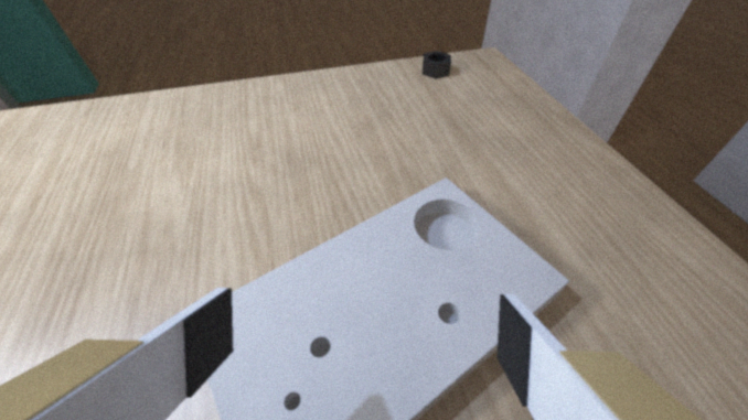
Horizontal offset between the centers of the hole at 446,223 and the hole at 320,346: 10.8 centimeters
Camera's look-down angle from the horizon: 49°
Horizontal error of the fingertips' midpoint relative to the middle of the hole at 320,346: 3.0 centimeters
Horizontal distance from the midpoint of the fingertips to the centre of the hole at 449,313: 5.2 centimeters
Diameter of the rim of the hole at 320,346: 1.0 centimeters
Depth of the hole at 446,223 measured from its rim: 1.5 centimeters
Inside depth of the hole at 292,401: 0.9 centimeters
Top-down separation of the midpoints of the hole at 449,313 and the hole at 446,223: 6.3 centimeters
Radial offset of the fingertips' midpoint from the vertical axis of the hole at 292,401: 3.7 centimeters
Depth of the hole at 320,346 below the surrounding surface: 1.1 centimeters
